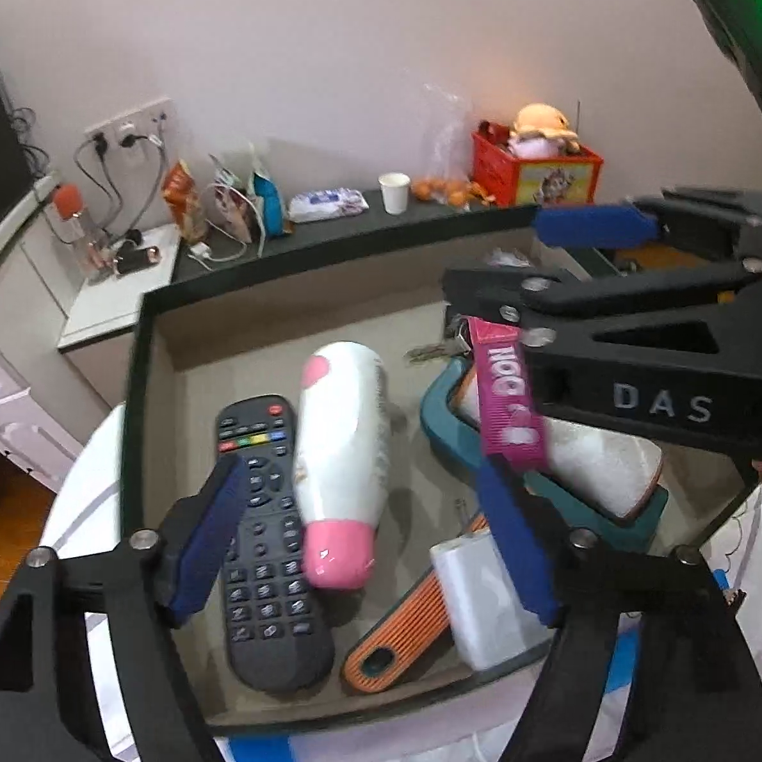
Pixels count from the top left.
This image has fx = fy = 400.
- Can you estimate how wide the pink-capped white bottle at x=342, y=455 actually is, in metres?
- A grasp on the pink-capped white bottle at x=342, y=455 requires a jaw opening of about 0.038 metres.
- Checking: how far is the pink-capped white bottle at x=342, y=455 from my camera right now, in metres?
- The camera is separated from the pink-capped white bottle at x=342, y=455 by 0.151 metres.
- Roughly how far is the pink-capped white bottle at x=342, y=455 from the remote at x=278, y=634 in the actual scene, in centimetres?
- The distance separating the pink-capped white bottle at x=342, y=455 and the remote at x=278, y=634 is roughly 8.0 centimetres.
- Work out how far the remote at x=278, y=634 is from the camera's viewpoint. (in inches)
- In camera coordinates, the remote at x=278, y=634 has a depth of 4.9 inches.
